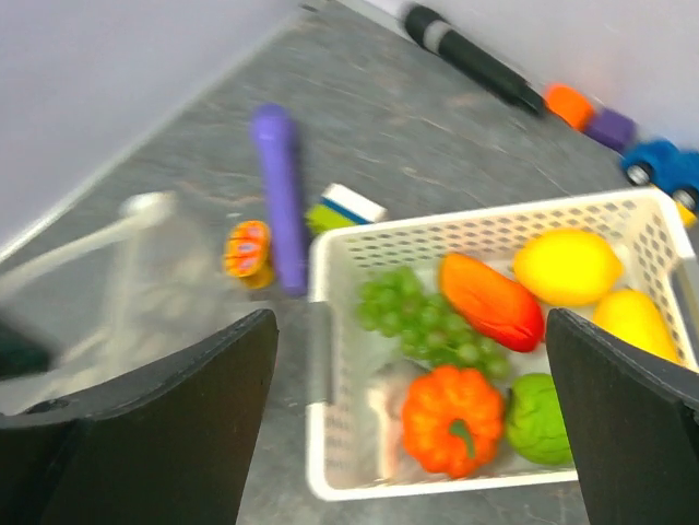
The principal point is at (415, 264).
Quick one: the food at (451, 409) relative to the gripper fingertips, in millimeters, axes x right, y down, z forward?
[28, 90, 196]
Relative to the camera, what is the 3D location of the lemon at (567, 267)? Give three values in millimeters along the axes x right, y down, z forward.
[124, 3, 386]
